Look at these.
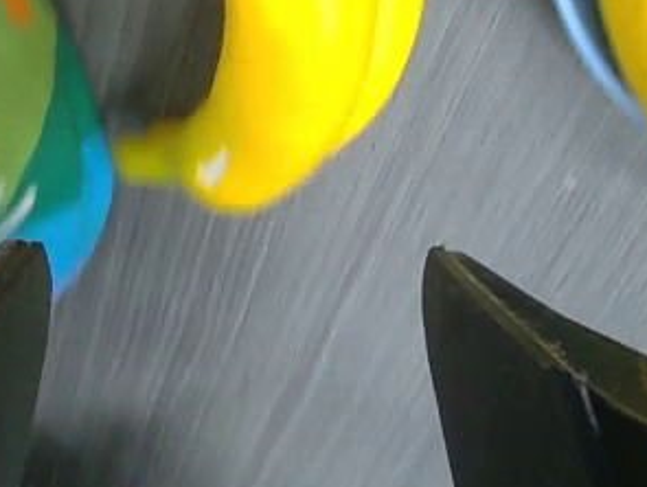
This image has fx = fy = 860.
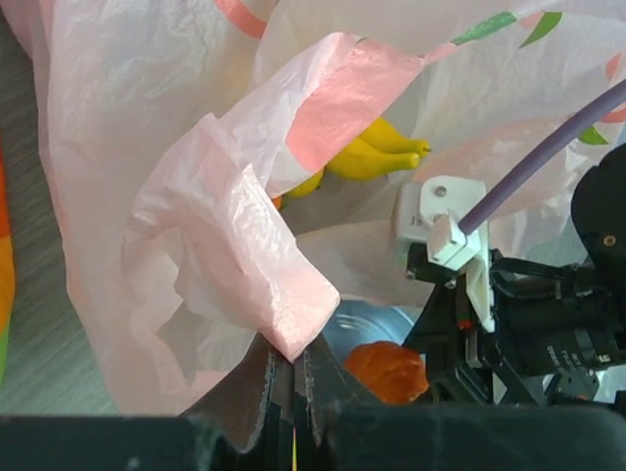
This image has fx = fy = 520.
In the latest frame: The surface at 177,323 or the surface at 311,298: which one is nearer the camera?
The surface at 311,298

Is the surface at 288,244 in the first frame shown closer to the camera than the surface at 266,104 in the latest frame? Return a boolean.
False

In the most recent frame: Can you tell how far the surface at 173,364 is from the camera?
178mm

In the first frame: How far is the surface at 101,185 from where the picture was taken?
270mm

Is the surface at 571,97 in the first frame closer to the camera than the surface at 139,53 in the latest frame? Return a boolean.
False

